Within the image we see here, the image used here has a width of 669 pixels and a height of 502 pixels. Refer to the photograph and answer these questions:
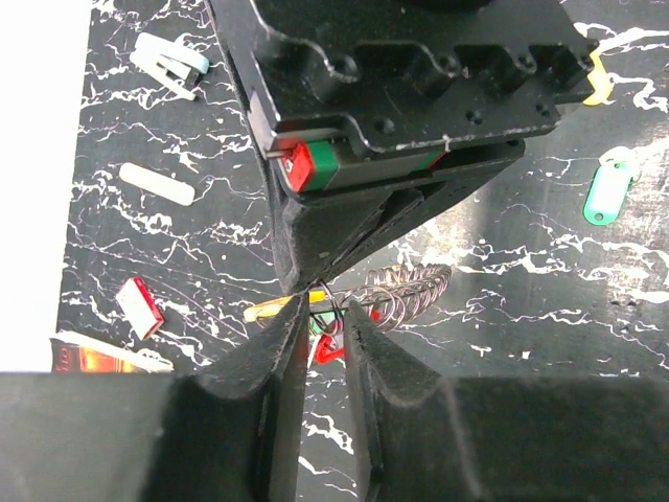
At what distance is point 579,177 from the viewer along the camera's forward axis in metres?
0.314

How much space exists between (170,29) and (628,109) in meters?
0.488

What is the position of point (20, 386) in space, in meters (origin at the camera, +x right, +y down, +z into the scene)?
(-0.025, 0.011, 0.033)

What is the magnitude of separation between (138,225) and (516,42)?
1.699ft

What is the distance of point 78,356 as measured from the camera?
532mm

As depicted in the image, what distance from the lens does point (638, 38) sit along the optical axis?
0.299 metres

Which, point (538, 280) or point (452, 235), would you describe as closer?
point (538, 280)

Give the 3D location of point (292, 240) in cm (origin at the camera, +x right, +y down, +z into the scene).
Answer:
(-0.8, -0.3, 9.0)

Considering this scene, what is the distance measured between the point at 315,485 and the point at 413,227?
1.230 ft

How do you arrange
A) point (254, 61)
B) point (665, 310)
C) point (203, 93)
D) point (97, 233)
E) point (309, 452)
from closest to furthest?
point (254, 61) → point (665, 310) → point (309, 452) → point (203, 93) → point (97, 233)

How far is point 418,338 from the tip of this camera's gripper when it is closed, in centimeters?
24.0

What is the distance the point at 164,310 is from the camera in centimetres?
49.6

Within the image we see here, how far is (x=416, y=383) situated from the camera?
0.073m

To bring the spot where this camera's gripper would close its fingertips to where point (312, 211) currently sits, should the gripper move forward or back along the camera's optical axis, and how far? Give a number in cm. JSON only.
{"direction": "back", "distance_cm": 7.5}

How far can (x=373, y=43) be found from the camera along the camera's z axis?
6.1 cm

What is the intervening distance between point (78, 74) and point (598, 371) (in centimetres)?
70.0

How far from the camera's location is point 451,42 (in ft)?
0.226

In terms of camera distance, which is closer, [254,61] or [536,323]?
[254,61]

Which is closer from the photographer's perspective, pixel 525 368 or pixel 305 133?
pixel 305 133

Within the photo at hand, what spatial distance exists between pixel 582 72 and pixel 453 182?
34 mm

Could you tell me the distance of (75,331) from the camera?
22.33 inches

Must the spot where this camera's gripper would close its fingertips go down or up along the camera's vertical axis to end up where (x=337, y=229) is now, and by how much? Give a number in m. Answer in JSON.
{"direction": "up", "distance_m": 0.024}

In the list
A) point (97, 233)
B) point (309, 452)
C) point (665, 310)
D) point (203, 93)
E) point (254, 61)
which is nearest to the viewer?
point (254, 61)

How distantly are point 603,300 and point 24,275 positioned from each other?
2.184 feet

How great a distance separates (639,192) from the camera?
0.298m

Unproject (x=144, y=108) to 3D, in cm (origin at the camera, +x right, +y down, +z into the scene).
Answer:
(-23.0, -18.4, 51.4)

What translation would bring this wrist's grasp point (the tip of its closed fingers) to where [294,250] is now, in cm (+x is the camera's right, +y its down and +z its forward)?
(-0.6, -2.0, -5.1)
